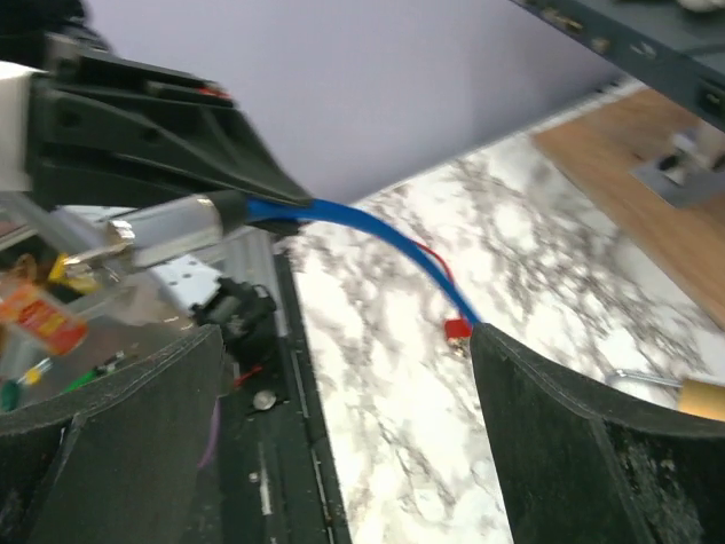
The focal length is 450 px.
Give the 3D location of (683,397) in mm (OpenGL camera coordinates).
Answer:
(322, -127, -444)

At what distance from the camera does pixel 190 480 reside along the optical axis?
0.389ft

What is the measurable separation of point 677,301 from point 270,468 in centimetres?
53.0

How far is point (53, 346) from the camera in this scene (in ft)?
2.62

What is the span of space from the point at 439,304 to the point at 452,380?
12.0 centimetres

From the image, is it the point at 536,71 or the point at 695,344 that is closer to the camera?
the point at 695,344

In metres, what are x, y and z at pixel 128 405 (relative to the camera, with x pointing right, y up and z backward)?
(-0.046, -0.026, -0.088)

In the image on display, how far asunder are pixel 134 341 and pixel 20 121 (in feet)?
2.17

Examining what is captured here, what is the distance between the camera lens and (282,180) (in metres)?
0.24

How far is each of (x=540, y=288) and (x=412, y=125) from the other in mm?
391

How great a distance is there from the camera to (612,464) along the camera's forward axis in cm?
6.4

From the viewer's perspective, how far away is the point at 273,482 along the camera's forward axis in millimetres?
542

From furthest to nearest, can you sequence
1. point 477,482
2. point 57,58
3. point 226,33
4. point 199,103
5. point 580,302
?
1. point 226,33
2. point 580,302
3. point 477,482
4. point 199,103
5. point 57,58

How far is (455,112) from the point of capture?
82.4 centimetres

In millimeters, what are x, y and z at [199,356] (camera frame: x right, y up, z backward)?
(-45, -24, -125)

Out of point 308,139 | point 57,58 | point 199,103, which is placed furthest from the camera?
point 308,139

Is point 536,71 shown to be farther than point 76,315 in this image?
No

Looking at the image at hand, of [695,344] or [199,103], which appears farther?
[695,344]

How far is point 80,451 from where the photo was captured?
0.240ft

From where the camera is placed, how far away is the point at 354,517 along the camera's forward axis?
488mm

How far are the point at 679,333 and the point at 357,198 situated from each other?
1.901 ft

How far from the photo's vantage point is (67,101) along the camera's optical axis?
0.618 feet

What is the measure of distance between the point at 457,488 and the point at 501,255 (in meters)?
0.33
